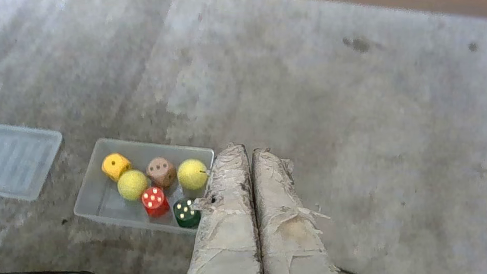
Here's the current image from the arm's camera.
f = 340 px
required jaw opening for the dice @ (162, 172)	6.6 cm
range the translucent container @ (1, 155) to the red die @ (154, 202)	45.2 cm
the dice @ (162, 172) distance from viewpoint	72.8 cm
